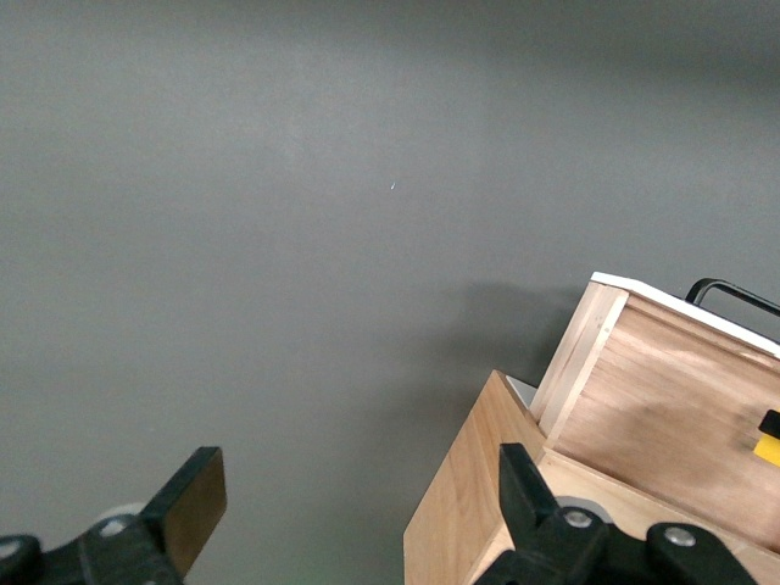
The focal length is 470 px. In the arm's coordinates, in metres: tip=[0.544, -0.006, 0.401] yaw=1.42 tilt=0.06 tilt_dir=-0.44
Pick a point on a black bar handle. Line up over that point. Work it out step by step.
Black bar handle: at (705, 285)
Where the gripper would land: (391, 299)
Offset right in the picture ≈ 0.280 m
Offset up in the picture ≈ 0.029 m
Picture right, in the arm's axes = (cos(yaw), sin(yaw)) = (cos(1.42), sin(1.42)) = (0.150, 0.989)
Picture up, in the arm's axes = (-sin(yaw), cos(yaw)) = (-0.989, 0.150)
Move = offset right · picture right + offset up · picture up = 0.280 · (0.150, 0.989) + 0.029 · (-0.989, 0.150) = (0.013, 0.281) m
Target = tip + move = (0.544, -0.006) + (0.013, 0.281) = (0.557, 0.275) m
Length of the move = √(0.013² + 0.281²) = 0.281 m
Lined up before the move (within 0.02 m)? 0.281 ≥ 0.02, so no
